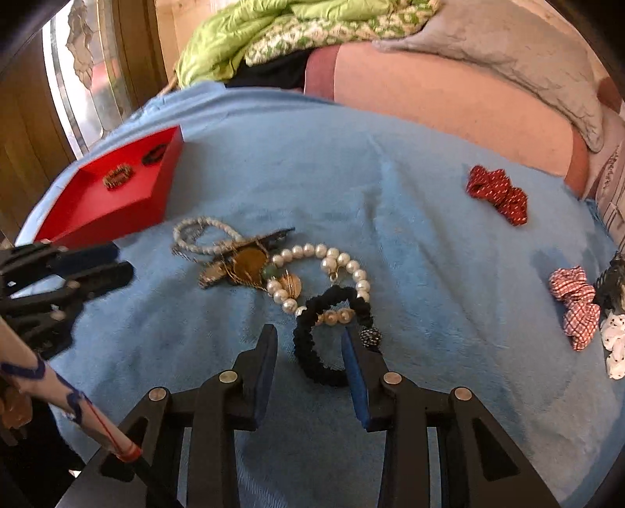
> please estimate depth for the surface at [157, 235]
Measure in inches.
8 inches
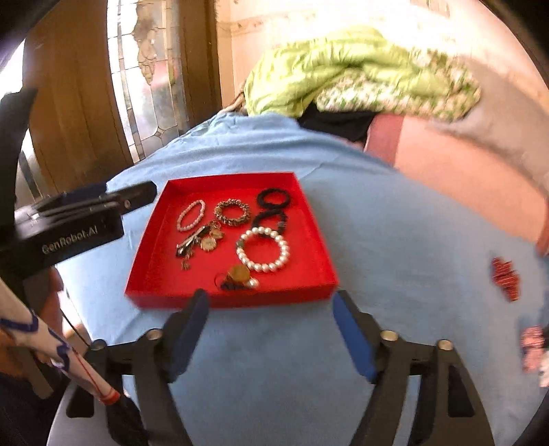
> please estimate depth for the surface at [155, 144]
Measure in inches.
34 inches
